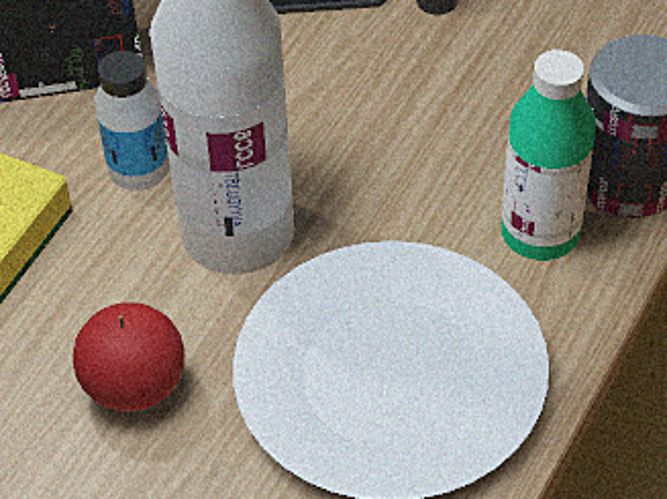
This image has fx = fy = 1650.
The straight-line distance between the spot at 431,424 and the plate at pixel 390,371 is 4.7 cm.
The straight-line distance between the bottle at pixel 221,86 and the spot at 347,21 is 30.7 cm.
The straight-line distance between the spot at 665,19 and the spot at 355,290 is 35.5 cm.
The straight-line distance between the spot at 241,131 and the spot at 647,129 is 26.1 cm.
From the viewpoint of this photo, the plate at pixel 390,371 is 104.1 cm away.
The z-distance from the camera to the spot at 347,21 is 124.8 cm.
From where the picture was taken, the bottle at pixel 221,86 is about 96.1 cm away.
